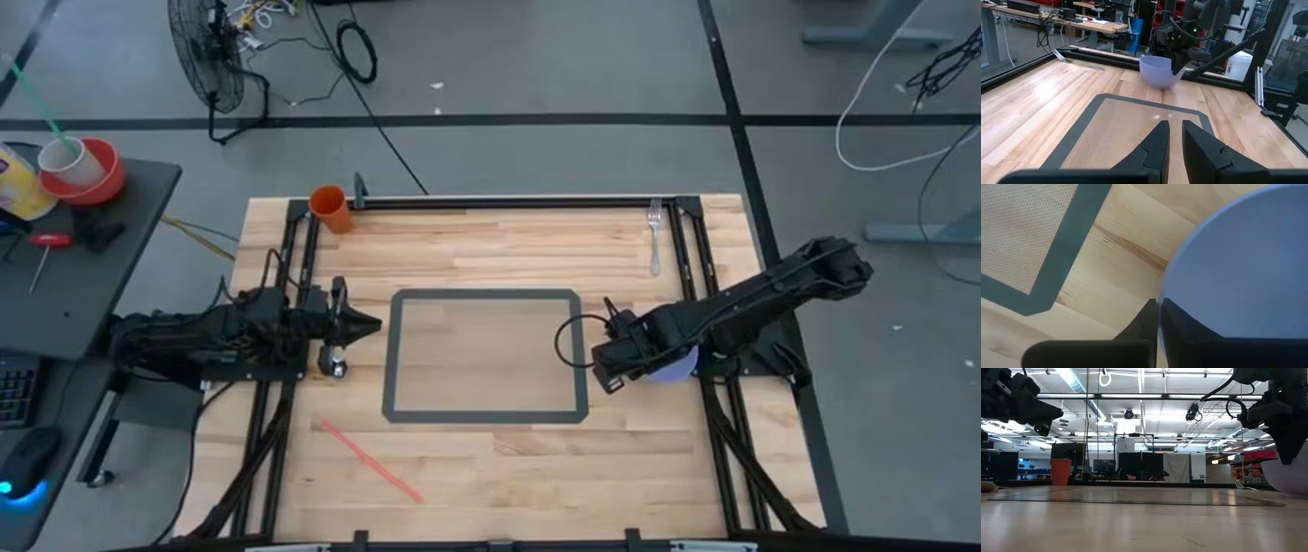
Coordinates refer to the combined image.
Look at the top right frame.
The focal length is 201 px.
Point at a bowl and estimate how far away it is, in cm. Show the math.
Position in the image: (1161, 72)
Edges: (1139, 67), (1180, 77)
Span in pixels = sqrt((1180 - 1139)^2 + (77 - 67)^2) = 42 px
Actual span ≈ 13.3 cm
Distance = focal length * actual span / span in pixels = 201 * 13.3 / 42 = 63.7 cm
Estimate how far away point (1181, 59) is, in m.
0.54
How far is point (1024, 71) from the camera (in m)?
0.55
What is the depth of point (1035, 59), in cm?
61.1
